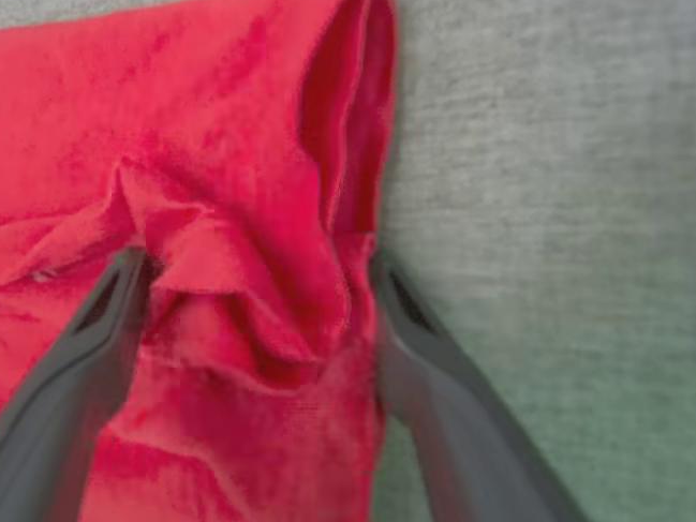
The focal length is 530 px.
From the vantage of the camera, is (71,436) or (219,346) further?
(219,346)

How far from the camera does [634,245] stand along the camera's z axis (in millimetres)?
90

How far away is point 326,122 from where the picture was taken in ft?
0.313

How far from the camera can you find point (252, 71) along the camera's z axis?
0.101 metres

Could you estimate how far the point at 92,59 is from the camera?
0.110 m

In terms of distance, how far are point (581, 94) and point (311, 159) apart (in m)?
0.044

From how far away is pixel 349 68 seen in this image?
0.093 m

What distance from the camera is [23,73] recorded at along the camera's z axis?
0.380ft

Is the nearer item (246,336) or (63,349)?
(63,349)

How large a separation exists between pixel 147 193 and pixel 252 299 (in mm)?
31

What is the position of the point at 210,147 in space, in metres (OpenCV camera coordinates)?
(-0.028, -0.024, 0.105)

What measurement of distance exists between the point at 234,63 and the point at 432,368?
0.068 metres

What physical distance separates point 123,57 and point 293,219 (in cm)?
5.5

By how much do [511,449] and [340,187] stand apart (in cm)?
5.0

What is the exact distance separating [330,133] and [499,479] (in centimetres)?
6.0

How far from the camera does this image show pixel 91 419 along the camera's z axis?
73mm

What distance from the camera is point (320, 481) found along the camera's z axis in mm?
101

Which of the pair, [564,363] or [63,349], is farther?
[564,363]

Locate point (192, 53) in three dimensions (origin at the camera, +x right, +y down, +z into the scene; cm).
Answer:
(-3.2, -4.3, 10.3)

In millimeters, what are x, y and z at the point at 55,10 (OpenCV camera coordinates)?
(-74, -65, 120)

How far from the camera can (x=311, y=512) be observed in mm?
101
